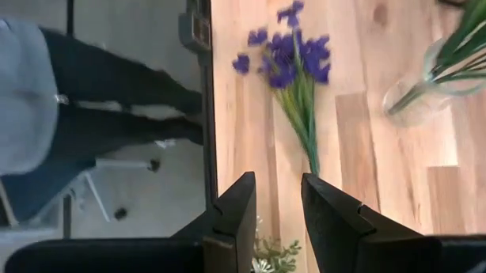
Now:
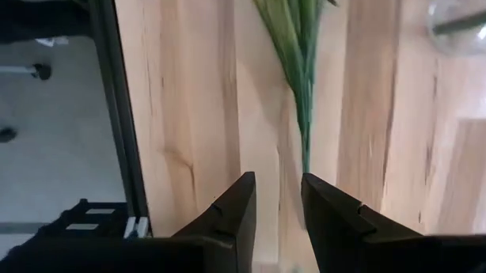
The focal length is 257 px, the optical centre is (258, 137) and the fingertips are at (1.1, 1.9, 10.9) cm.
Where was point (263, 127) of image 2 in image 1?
[292, 178]
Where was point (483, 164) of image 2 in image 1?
[458, 200]
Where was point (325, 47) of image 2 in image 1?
[325, 128]
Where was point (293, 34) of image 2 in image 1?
[299, 118]
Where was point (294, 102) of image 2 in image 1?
[307, 159]
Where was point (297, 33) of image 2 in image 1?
[301, 118]
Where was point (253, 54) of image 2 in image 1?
[284, 133]
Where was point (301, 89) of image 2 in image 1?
[309, 148]
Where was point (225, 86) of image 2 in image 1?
[268, 152]
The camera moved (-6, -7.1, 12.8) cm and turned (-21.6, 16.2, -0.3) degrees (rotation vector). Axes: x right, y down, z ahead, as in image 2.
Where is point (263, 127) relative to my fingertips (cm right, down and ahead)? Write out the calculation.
In image 1: (292, 178)
Lens distortion: small
Corrected for the turn = (292, 178) rotated by (21.6, -16.2, 0.3) degrees = (218, 79)
Parallax in y = 79 − 127 = -48 px
Pixels from centre = 79 − 137 = -58 px
Depth = (focal length × move down − pixels from centre × move ahead) ÷ parallax = (257 × (-7.1) − (-58) × 12.8) ÷ (-48) = (-1824.7 − (-742.4)) ÷ (-48) = -1082.3 ÷ (-48) = 22.5 cm
Right of the camera = (x − centre x) × depth ÷ focal length = (263 − 258) × 22.5 ÷ 257 = 0.4 cm
Down from the camera = (y − centre y) × depth ÷ focal length = (127 − 137) × 22.5 ÷ 257 = -0.9 cm
Offset = (right, down, depth) − fingertips = (0.4, -0.9, 22.5) − (1.1, 1.9, 10.9) = (-0.7, -2.8, 11.6) cm
Between the fingers? no
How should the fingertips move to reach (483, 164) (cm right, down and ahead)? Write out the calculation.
In image 1: (458, 200)
Lens distortion: small
Corrected for the turn = (458, 200) rotated by (21.6, -16.2, 0.3) degrees = (358, 100)
Parallax in x = 358 − 483 = -125 px
Pixels from centre = 358 − 258 = 100 px
Depth = (focal length × move right − pixels from centre × move ahead) ÷ parallax = (257 × (-6) − 100 × 12.8) ÷ (-125) = (-1542 − 1280) ÷ (-125) = -2822 ÷ (-125) = 22.6 cm
Right of the camera ≈ 20.1 cm
Down from the camera ≈ 2.4 cm
Offset = (right, down, depth) − fingertips = (20.1, 2.4, 22.6) − (1.1, 1.9, 10.9) = (19.0, 0.5, 11.7) cm
Between the fingers? no
